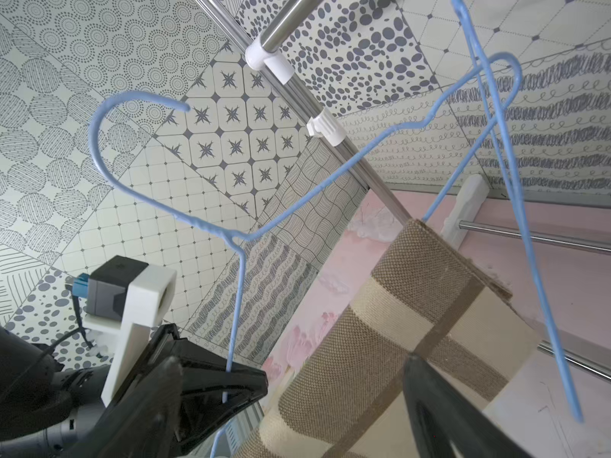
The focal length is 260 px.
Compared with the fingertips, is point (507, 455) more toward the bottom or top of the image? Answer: Bottom.
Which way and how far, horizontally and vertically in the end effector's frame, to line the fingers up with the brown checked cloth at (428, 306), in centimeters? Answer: Right by 10.7 centimeters / down by 5.5 centimeters.
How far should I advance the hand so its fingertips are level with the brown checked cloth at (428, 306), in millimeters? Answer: Roughly 90 millimeters.
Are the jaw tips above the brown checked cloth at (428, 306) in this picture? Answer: No.
